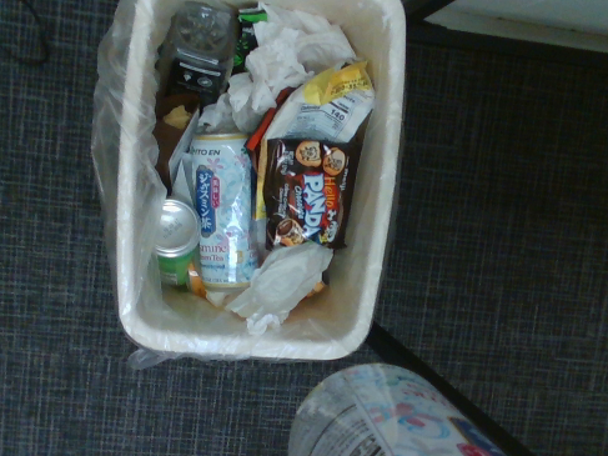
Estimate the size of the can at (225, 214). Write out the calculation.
True size ≈ 14.3 cm
Edges: (219, 133), (231, 288)
Size in pixels = √((231 - 219)² + (288 - 133)²) = 155 px
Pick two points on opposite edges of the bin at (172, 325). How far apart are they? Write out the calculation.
True size ≈ 24.9 cm
Edges: (93, 152), (396, 165)
Size in pixels = √((396 - 93)² + (165 - 152)²) = 303 px
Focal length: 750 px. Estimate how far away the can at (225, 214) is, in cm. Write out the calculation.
Depth = focal length · true size / size in pixels = 750 · 14.3 / 155 = 69.2 cm
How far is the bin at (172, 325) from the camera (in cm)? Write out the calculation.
Depth = focal length · true size / size in pixels = 750 · 24.9 / 303 = 61.6 cm
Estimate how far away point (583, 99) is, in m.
1.064
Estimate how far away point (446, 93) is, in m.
1.031
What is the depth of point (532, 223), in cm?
108.3
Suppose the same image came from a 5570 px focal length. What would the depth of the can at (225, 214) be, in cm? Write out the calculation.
Depth = focal length · true size / size in pixels = 5570 · 14.3 / 155 = 513.9 cm
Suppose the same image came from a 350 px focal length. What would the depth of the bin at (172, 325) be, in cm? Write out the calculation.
Depth = focal length · true size / size in pixels = 350 · 24.9 / 303 = 28.8 cm
